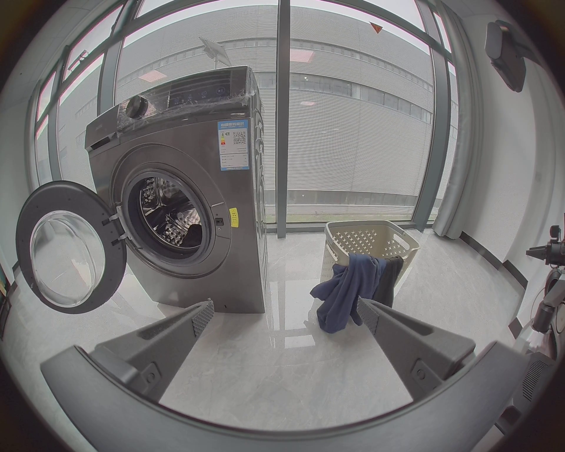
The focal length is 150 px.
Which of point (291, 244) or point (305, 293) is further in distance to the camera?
point (291, 244)

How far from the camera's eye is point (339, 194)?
48.35 inches

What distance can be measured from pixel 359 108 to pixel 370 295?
48.91 inches

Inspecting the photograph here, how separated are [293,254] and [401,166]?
4.159 ft

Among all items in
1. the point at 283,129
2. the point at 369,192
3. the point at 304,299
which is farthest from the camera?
the point at 369,192

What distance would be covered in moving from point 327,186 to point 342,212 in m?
0.287

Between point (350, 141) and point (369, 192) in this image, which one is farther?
point (369, 192)

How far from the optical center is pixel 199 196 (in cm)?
36.2

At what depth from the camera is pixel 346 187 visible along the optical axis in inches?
47.35

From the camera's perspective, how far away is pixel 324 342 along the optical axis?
0.504m

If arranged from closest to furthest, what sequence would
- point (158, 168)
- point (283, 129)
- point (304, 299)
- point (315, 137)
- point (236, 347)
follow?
point (158, 168)
point (236, 347)
point (304, 299)
point (283, 129)
point (315, 137)

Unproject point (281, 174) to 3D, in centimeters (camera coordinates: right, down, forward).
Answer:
(-0.9, -33.6, 96.1)

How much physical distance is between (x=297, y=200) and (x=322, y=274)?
0.692 m

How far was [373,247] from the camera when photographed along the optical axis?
745 millimetres

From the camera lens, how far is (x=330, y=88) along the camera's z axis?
0.830 metres

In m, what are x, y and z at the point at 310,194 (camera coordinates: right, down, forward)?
(0.230, -0.250, 1.214)

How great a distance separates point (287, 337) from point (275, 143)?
1.041 m

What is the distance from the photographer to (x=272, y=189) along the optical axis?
1.126m

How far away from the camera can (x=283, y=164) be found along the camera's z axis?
3.064 ft

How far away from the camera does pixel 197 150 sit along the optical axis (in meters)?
0.300

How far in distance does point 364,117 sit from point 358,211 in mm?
800

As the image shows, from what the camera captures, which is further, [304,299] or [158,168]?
[304,299]

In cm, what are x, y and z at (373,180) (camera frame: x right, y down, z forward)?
(79.3, -39.6, 118.4)
